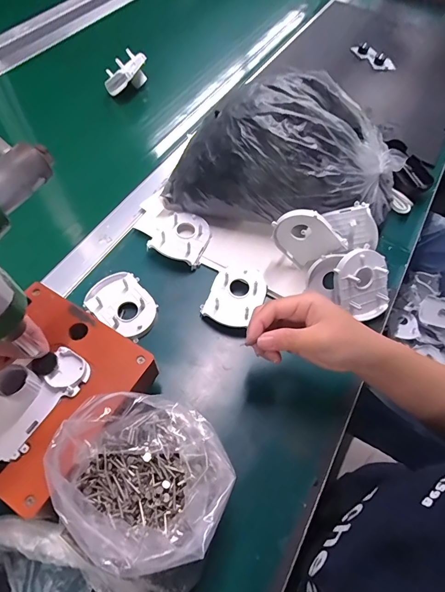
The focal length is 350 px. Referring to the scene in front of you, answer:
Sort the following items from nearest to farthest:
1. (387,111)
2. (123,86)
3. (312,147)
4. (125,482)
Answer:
(125,482) → (312,147) → (123,86) → (387,111)

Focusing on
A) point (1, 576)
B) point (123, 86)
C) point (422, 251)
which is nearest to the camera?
point (1, 576)

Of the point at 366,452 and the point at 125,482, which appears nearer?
the point at 125,482

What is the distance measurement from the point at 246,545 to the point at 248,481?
5.2 cm

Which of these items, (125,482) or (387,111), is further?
(387,111)

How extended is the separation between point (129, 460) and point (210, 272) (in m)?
0.254

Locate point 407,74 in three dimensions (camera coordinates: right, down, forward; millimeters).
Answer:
(436, -525, 831)

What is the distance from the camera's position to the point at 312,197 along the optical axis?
41.5cm

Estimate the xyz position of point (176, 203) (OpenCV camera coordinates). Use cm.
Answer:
(-6.1, -12.5, 47.1)

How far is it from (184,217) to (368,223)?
0.233m

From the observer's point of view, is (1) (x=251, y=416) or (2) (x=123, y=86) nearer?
(1) (x=251, y=416)

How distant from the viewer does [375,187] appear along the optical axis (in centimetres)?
44.5

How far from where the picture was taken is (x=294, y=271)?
1.475 ft

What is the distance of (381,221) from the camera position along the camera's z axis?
47.5 cm

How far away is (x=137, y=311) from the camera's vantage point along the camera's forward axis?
1.353 feet

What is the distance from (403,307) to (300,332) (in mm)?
645

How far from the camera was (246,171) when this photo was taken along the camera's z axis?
42.0cm

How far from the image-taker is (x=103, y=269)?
0.459 meters

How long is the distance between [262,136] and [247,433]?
332 mm

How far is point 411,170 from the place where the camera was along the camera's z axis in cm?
54.5

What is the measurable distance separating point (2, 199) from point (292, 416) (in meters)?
0.319

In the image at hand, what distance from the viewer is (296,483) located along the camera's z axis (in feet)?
1.117

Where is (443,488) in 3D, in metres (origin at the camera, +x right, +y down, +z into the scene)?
(0.149, 0.130, 0.238)
